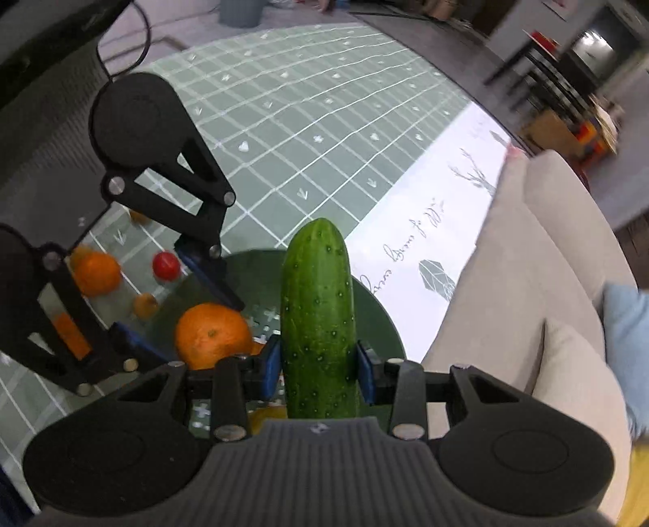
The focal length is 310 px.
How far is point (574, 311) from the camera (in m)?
0.472
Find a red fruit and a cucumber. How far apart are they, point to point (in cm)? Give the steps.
Red fruit: at (165, 266), depth ≈ 25.0 cm
Cucumber: at (319, 326), depth ≈ 12.5 cm
Offset in the image plane ≈ 14.1 cm
Depth offset = 25.0 - 12.5 = 12.5 cm
Total distance = √(offset in the image plane² + depth offset²) = √(14.1² + 12.5²) = 18.8 cm
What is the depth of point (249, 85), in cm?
41.3
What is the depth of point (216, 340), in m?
0.157
